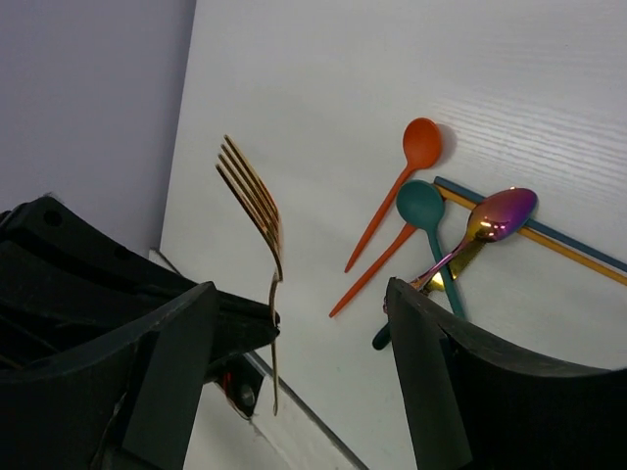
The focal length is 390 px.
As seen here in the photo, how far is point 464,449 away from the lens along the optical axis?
0.238 ft

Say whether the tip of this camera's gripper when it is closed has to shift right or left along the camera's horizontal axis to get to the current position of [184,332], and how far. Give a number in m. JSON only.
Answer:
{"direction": "left", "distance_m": 0.032}

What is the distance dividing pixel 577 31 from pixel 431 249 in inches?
7.24

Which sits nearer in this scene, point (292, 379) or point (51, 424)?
point (51, 424)

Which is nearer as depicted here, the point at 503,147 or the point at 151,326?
the point at 151,326

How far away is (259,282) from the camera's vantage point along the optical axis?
0.52 metres

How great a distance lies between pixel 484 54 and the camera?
30.2 cm

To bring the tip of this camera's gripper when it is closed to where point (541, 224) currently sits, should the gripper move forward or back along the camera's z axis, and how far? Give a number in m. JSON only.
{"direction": "forward", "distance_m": 0.129}

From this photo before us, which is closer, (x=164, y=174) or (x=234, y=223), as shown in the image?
(x=234, y=223)

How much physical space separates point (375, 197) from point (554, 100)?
167 millimetres

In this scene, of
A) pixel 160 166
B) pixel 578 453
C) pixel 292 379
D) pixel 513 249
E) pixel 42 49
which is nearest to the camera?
pixel 578 453

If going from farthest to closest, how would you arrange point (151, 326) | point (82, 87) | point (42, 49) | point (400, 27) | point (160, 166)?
point (160, 166)
point (82, 87)
point (42, 49)
point (400, 27)
point (151, 326)

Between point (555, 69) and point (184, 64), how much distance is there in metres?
0.57

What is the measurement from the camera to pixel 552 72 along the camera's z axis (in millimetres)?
271

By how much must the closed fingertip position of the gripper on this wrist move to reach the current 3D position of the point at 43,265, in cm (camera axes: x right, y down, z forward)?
(-10.6, -0.8, 0.8)

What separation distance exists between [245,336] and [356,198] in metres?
0.24

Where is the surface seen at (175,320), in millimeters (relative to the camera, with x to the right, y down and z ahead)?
(-38, 22, 104)

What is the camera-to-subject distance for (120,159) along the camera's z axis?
65.1 centimetres

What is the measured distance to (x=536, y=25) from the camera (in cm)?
27.6

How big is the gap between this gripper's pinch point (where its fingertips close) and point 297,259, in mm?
318

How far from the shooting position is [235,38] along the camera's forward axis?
0.53 meters

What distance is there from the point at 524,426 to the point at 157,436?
0.08m

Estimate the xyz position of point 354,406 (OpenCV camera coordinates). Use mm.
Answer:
(42, 182, 416)

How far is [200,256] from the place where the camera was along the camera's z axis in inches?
24.96

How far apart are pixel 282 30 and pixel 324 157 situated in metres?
0.17

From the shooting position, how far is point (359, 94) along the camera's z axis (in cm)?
39.0

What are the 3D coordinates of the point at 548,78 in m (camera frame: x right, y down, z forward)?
(0.166, -0.114, 0.273)
